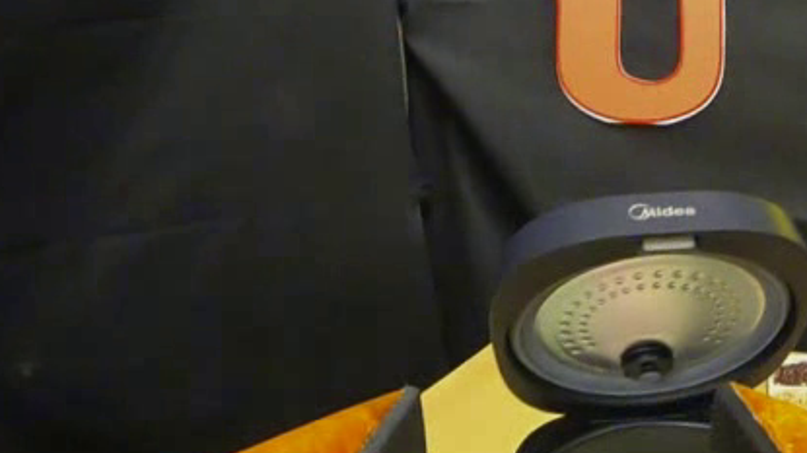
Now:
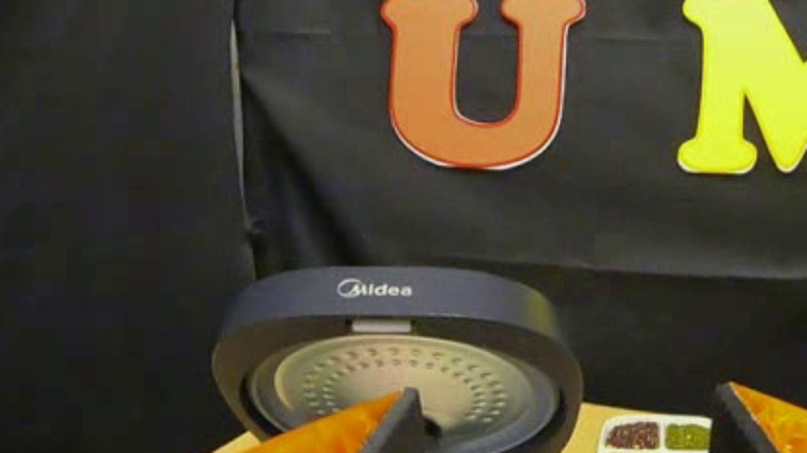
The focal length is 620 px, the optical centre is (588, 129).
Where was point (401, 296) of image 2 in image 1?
[686, 215]
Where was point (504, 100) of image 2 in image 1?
[668, 58]
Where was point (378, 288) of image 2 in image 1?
[664, 210]
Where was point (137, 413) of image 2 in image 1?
[302, 374]
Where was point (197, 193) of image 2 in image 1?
[367, 159]
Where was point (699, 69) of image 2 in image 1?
out of view
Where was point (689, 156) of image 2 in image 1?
out of view
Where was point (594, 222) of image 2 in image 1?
[758, 173]
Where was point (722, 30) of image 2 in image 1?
out of view
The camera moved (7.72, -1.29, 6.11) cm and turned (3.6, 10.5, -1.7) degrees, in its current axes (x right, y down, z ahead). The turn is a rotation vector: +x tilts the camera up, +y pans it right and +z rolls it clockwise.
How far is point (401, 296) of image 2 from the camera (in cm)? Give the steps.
Match in image 1: (686, 215)
Lens distortion: too large to triangulate
Depth ~ 27.1 cm
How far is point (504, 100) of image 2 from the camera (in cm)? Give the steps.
Match in image 1: (668, 58)
Lens distortion: too large to triangulate
Depth ~ 90.3 cm
